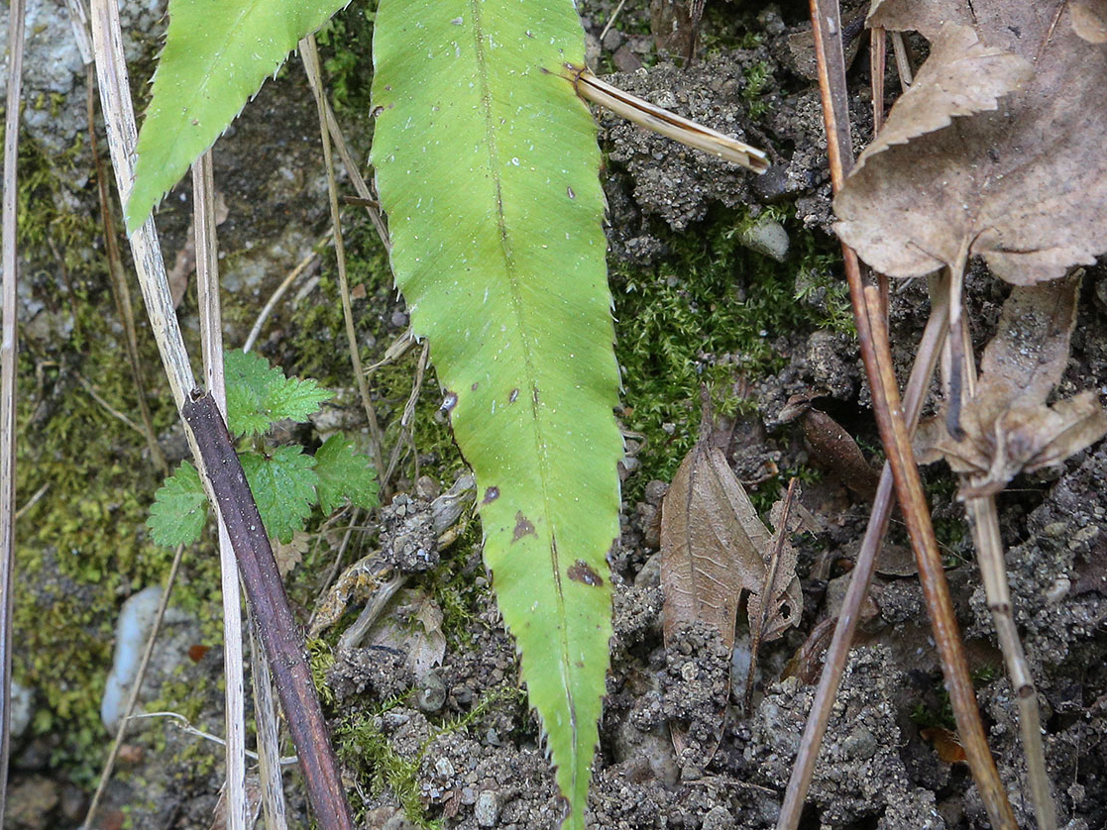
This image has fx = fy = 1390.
**Let me know the depth of the serrated green leaflet at 511,281. [centimetres] No need to be exact. Format: JSON**
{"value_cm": 19}

**Compute the norm of the vector from the curled dry leaf at 721,552 to the serrated green leaflet at 511,281. [centimetres] No need to be exact. Format: JSON**
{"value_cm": 5}

**In three-dimensional space, how far apart are the spot at pixel 53,66 and the small green plant sprout at 477,80? [centimetres] No need to be exact. Format: JSON**
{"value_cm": 9}

**From the spot at pixel 658,351, how far is the spot at pixel 94,236? [centimetres] No need to be exact. Format: JSON**
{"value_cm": 10}

**Tell me which of the curled dry leaf at 721,552 and the spot at pixel 53,66 is more distant from the lens. Format: JSON**
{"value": "spot at pixel 53,66"}

**How far away from the viewer does the small green plant sprout at 477,80 sit? [centimetres] No need to be exact. Format: JSON**
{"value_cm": 19}

**Is the spot at pixel 94,236 farther from the camera than the spot at pixel 873,231, or is it the other way around? Format: JSON**
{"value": "spot at pixel 94,236"}

**Determine whether the spot at pixel 658,351 is positioned at a distance of less than 9 cm from the camera. Format: JSON**
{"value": false}

